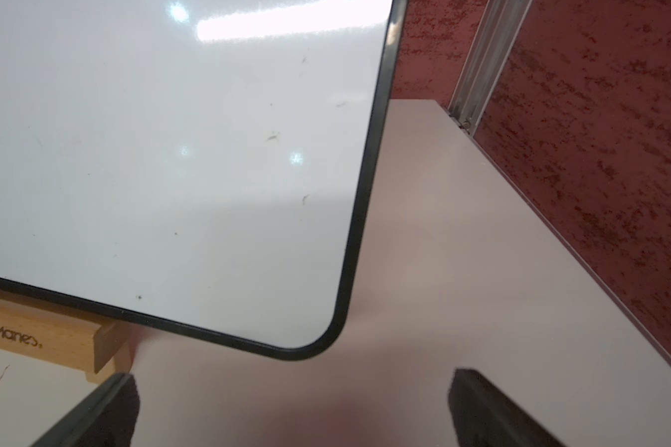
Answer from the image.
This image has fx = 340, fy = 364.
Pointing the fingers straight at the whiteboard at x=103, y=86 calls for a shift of seven centimetres to the left and seven centimetres up.
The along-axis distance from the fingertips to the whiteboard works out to seven centimetres.
